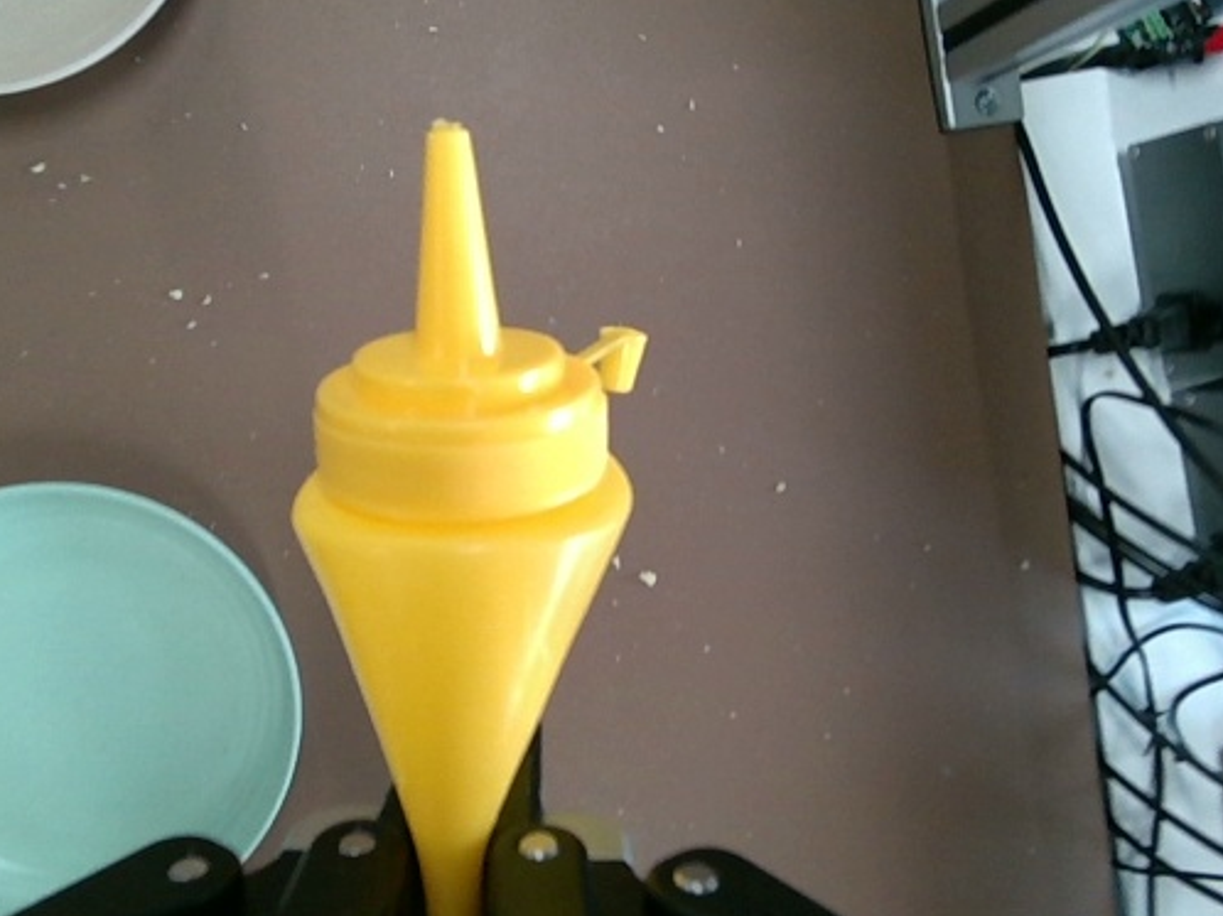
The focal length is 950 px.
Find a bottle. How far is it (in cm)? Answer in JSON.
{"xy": [465, 502], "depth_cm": 11.4}
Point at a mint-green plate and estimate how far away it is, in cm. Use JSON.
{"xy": [50, 683], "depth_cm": 41.1}
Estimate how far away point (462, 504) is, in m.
0.11
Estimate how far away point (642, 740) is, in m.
0.46
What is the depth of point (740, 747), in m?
0.47
